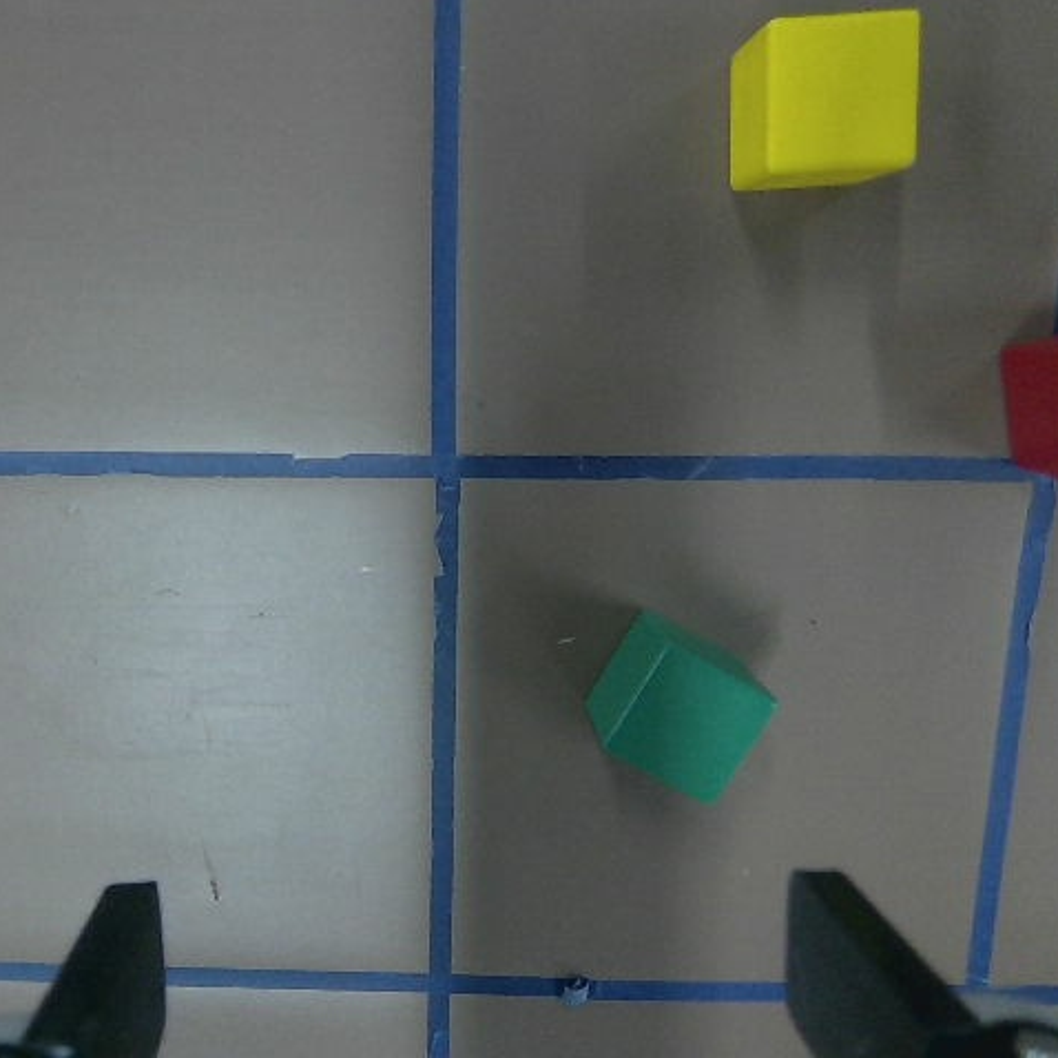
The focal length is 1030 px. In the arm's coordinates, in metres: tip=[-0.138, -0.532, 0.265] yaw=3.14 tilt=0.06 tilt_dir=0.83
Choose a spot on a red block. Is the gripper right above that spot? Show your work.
Red block: at (1041, 372)
Where the gripper would land: (445, 567)
Offset right in the image ≈ 0.221 m
Offset up in the image ≈ 0.075 m
Image right, in the arm's axes = (cos(yaw), sin(yaw)) = (cos(3.14), sin(3.14)) = (-1.000, 0.002)
Image up, in the arm's axes = (-sin(yaw), cos(yaw)) = (-0.002, -1.000)
Move = offset right × image right + offset up × image up = 0.221 × (-1.000, 0.002) + 0.075 × (-0.002, -1.000) = (-0.221, -0.075) m
New position = tip + move = (-0.138, -0.532) + (-0.221, -0.075) = (-0.359, -0.607) m
Length of the move = √((-0.221)² + (-0.075)²) = 0.233 m
Lined up (within 0.02 m)? 0.233 ≥ 0.02, so no
